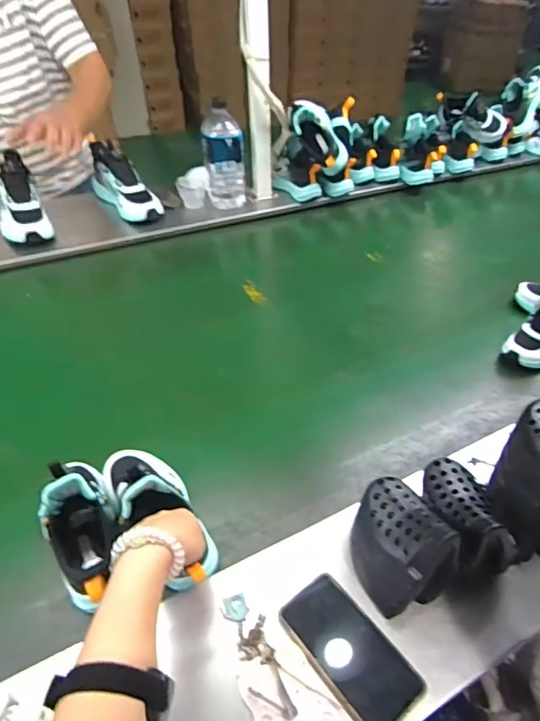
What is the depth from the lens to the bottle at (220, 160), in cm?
104.9
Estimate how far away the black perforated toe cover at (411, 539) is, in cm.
52.0
